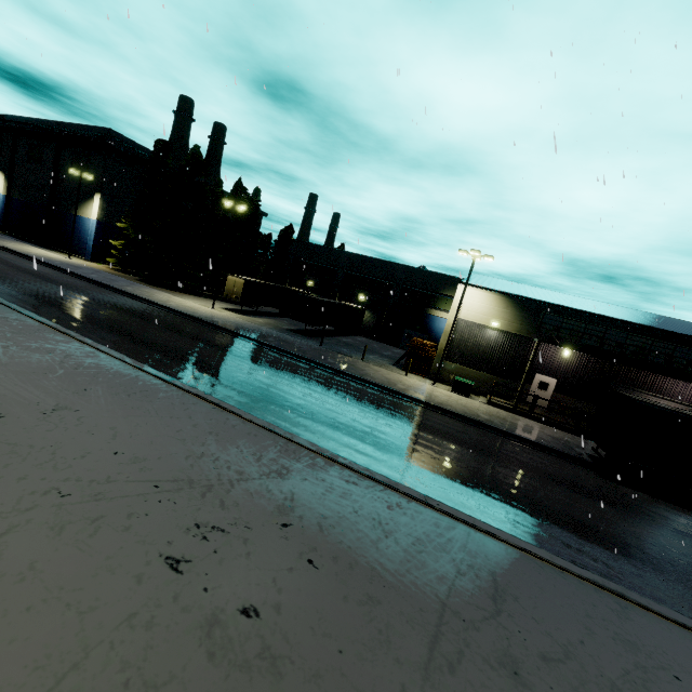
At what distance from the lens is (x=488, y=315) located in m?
26.2

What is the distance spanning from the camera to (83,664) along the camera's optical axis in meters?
0.54

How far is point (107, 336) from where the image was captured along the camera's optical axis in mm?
16391

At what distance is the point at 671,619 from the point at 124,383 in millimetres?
2153

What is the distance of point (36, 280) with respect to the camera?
24438mm

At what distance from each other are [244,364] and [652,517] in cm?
1836

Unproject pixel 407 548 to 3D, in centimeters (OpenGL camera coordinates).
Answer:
(18, -59, -101)

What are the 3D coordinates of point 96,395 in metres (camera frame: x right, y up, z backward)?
(-1.01, -0.20, -1.41)

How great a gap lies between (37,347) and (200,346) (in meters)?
18.7

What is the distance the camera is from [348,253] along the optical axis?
45.6 metres

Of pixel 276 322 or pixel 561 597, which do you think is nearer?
pixel 561 597

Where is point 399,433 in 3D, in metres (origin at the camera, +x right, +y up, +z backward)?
(2.23, -3.63, -14.45)

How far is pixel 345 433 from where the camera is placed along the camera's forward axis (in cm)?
1290

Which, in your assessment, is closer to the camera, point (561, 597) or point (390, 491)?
point (561, 597)

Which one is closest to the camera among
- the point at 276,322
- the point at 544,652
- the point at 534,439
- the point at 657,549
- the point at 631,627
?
the point at 544,652

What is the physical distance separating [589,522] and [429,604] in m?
13.8

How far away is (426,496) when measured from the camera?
132cm

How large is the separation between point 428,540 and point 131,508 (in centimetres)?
85

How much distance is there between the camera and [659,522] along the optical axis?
41.6 ft

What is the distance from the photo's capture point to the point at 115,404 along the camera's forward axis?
1371 mm

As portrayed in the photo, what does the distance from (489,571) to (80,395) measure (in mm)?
1585

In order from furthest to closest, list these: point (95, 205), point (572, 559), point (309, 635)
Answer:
point (95, 205) > point (572, 559) > point (309, 635)

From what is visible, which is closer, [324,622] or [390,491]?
[324,622]
